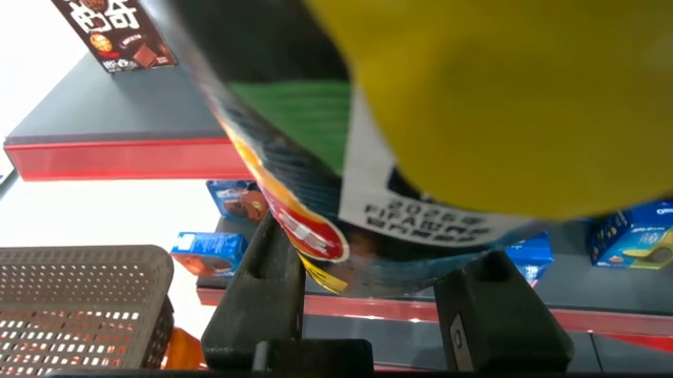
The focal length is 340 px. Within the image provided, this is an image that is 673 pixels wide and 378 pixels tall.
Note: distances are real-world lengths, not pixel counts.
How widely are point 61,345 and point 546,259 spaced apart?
58.7 centimetres

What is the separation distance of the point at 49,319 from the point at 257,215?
0.364 meters

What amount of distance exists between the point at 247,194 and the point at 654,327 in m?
0.702

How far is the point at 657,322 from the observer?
0.543 m

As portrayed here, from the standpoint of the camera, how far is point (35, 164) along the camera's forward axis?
35.0 centimetres

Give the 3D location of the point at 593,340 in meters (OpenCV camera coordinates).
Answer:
(0.597, 0.334, 0.798)

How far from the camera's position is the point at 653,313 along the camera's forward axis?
1.782ft

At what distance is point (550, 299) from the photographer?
564 mm

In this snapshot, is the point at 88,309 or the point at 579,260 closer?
the point at 88,309

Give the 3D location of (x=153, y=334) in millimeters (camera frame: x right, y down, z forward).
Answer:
(-146, 112, 281)

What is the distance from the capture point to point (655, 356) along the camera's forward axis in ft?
2.574

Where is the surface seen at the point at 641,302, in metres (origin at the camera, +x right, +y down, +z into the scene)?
(0.489, 0.171, 0.551)

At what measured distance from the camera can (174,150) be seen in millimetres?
319

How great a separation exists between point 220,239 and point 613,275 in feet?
2.183

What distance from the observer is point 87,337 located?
349 mm

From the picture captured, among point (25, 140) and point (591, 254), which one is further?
point (591, 254)

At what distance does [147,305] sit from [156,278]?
0.90 inches

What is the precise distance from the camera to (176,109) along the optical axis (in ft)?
1.107

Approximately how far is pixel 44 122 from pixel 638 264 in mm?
839

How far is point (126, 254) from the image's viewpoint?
313 millimetres
